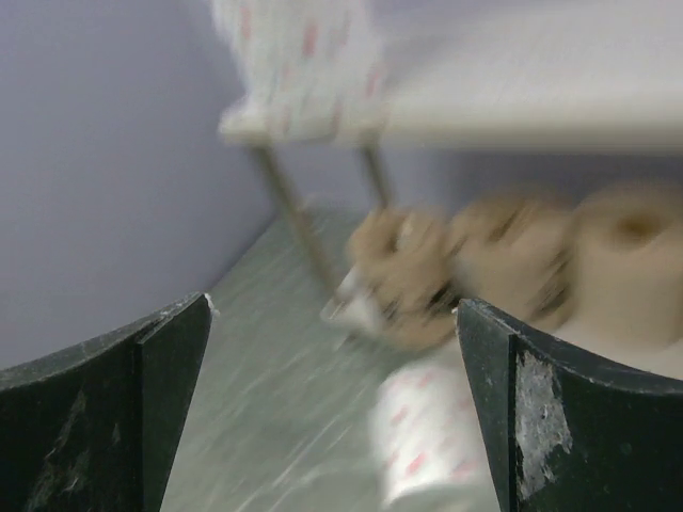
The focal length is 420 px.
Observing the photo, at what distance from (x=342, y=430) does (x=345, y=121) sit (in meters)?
0.375

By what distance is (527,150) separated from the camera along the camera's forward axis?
58.3 centimetres

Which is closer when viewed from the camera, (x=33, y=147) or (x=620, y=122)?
(x=620, y=122)

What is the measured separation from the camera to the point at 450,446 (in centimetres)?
35.1

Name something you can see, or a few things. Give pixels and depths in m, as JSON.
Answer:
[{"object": "fallen white roll", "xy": [427, 437], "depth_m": 0.363}]

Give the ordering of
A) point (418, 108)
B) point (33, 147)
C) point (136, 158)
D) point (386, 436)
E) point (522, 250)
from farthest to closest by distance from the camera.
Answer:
point (136, 158) > point (33, 147) > point (386, 436) > point (522, 250) > point (418, 108)

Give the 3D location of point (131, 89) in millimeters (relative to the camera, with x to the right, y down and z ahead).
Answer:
(-345, -260, 659)

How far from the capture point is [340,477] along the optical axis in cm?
47.2

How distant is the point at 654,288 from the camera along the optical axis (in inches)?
13.56

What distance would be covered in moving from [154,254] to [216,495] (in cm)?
40.1

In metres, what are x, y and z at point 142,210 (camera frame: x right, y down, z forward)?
(-0.344, -0.070, 0.694)

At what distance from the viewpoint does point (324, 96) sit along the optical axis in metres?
0.299

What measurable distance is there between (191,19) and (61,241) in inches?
16.98

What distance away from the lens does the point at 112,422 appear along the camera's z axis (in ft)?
0.279

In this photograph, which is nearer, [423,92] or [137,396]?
[137,396]

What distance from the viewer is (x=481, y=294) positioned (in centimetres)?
43.6

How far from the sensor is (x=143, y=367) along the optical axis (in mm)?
98

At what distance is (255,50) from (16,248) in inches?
19.47
